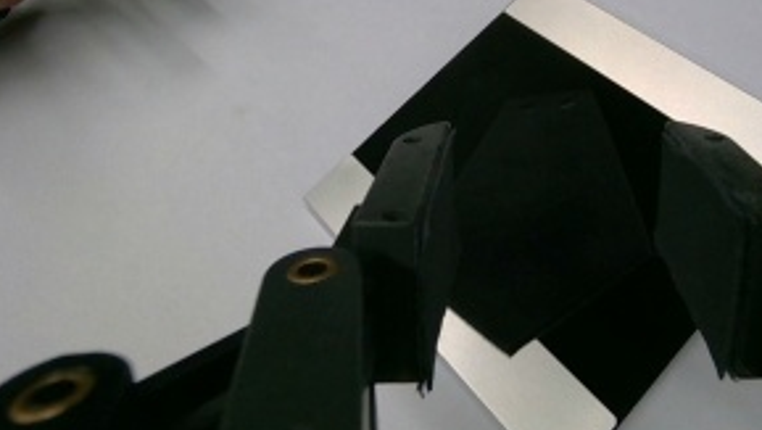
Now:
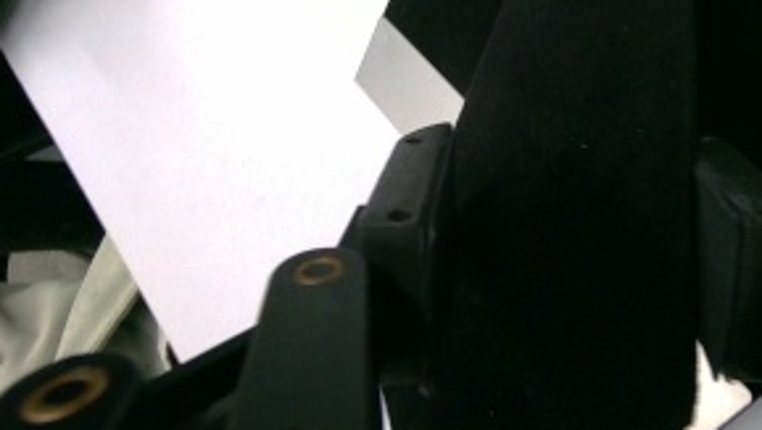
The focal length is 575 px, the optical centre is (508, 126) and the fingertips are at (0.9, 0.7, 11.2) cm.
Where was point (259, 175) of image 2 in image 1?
[178, 281]
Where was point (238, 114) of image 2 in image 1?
[168, 226]
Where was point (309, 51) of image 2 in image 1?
[260, 177]
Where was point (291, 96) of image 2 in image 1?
[232, 212]
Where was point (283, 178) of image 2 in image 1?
[205, 283]
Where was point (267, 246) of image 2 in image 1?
[173, 346]
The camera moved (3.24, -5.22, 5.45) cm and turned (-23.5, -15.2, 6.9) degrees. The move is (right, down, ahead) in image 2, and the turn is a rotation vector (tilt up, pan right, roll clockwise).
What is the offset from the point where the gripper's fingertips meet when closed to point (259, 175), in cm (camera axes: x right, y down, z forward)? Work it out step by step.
Same point in image 1: (178, 281)
Lens distortion: small
Without the rotation = (178, 281) rotated by (23.5, 15.2, -6.9) degrees = (370, 62)
Disparity in y = 62 - 175 = -113 px
Pixels from centre = 62 - 126 = -64 px
Depth = (focal length * move down - pixels from centre * move ahead) / disparity = (575 * (-5.22) - (-64) * 5.45) / (-113) = (-3001.5 - (-348.8)) / (-113) = -2652.7 / (-113) = 23.5 cm
Right of the camera = (x - centre x) * depth / focal length = (259 - 508) * 23.5 / 575 = -10.2 cm
Down from the camera = (y - centre y) * depth / focal length = (175 - 126) * 23.5 / 575 = 2.0 cm
From the fingertips = (right, down, depth) - fingertips = (-10.2, 2.0, 23.5) - (0.9, 0.7, 11.2) = (-11.1, 1.3, 12.3) cm
Would the fingertips close on that exact spot? no
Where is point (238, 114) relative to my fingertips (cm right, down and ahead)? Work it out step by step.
Same point in image 1: (168, 226)
Lens distortion: small
Without the rotation = (168, 226) rotated by (23.5, 15.2, -6.9) degrees = (349, 16)
Disparity in x = 349 - 238 = 111 px
Pixels from centre = 349 - 508 = -159 px
Depth = (focal length * move right - pixels from centre * move ahead) / disparity = (575 * 3.24 - (-159) * 5.45) / 111 = (1863 - (-866.55)) / 111 = 2729.55 / 111 = 24.6 cm
Right of the camera = (x - centre x) * depth / focal length = (238 - 508) * 24.6 / 575 = -11.6 cm
Down from the camera = (y - centre y) * depth / focal length = (114 - 126) * 24.6 / 575 = -0.5 cm
From the fingertips = (right, down, depth) - fingertips = (-11.6, -0.5, 24.6) - (0.9, 0.7, 11.2) = (-12.5, -1.2, 13.4) cm
Would the fingertips close on that exact spot? no
